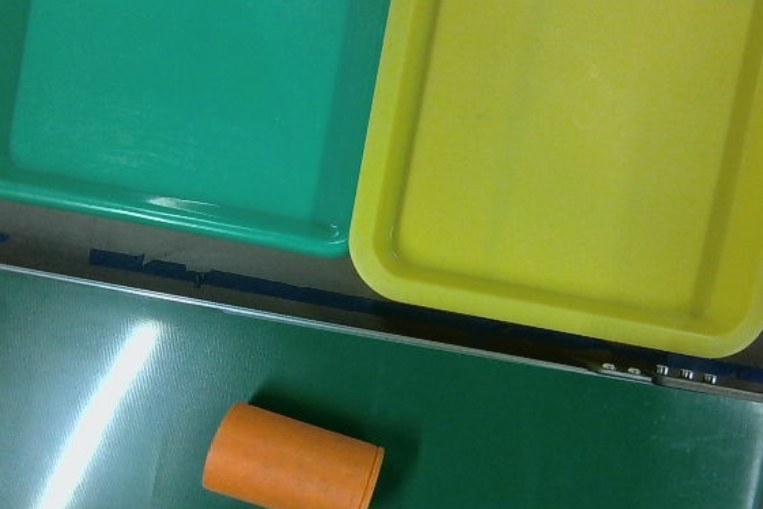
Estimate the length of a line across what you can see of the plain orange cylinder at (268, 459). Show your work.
True size ≈ 8.2 cm
Edges: (213, 442), (371, 492)
Size in the image = √((371 − 213)² + (492 − 442)²) = 166 px
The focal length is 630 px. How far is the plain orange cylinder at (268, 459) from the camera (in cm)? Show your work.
Distance from the camera = focal length × true size ÷ size in the image = 630 × 8.2 ÷ 166 = 31.1 cm
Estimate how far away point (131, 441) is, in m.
0.336
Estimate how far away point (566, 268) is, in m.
0.407
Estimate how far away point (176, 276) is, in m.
0.397
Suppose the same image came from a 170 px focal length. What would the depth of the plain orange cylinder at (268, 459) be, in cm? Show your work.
Distance from the camera = focal length × true size ÷ size in the image = 170 × 8.2 ÷ 166 = 8.4 cm
